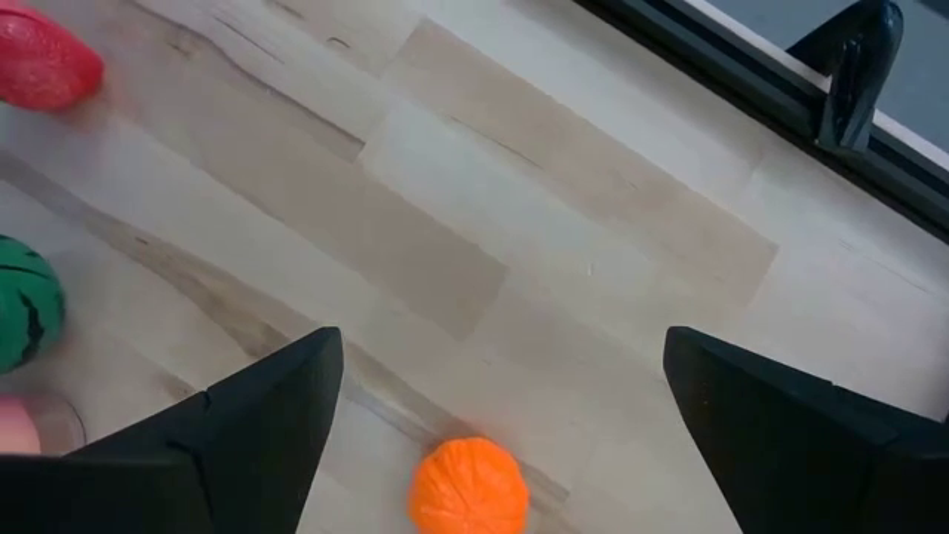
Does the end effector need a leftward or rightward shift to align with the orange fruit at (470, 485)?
left

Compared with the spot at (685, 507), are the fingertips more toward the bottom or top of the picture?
top

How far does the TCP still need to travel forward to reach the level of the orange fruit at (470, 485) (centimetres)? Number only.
6.0

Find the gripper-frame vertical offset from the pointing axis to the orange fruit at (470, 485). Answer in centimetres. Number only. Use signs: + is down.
10.1

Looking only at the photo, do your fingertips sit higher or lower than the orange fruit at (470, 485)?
higher

